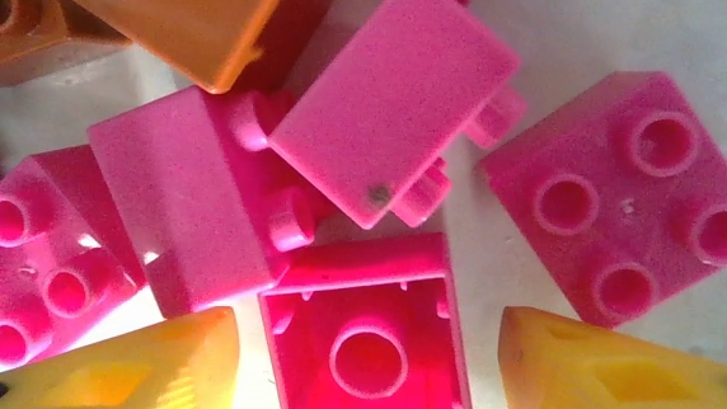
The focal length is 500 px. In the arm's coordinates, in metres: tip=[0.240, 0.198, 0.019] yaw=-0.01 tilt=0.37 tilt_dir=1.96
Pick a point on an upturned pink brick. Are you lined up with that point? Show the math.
Upturned pink brick: at (366, 323)
Where the gripper would land: (369, 332)
Gap right in the image ≈ 0.001 m
Gap up in the image ≈ 0.006 m
Image right, in the arm's axes = (cos(yaw), sin(yaw)) = (cos(-0.01), sin(-0.01)) = (1.000, -0.010)
Image up, in the arm's axes = (-sin(yaw), cos(yaw)) = (0.010, 1.000)
Move = gap right * image right + gap up * image up = 0.001 * (1.000, -0.010) + 0.006 * (0.010, 1.000) = (0.001, 0.006) m
New position = tip + move = (0.240, 0.198) + (0.001, 0.006) = (0.241, 0.204) m
Length of the move = sqrt(0.001^2 + 0.006^2) = 0.006 m
Lined up (within 0.02 m)? 0.006 < 0.02, so yes
